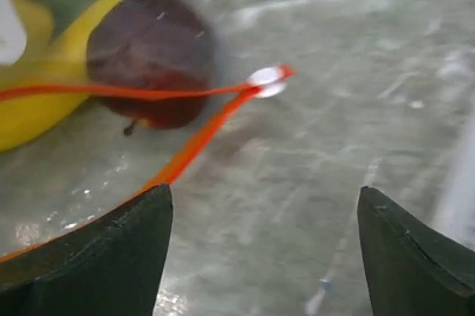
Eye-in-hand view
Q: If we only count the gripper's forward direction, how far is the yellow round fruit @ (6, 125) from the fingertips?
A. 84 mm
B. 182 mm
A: A. 84 mm
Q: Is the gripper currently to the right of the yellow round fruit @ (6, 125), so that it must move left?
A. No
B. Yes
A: B. Yes
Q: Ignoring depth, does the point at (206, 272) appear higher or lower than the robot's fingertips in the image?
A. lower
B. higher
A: A. lower
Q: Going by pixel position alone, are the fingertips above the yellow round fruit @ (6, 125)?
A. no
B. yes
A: A. no
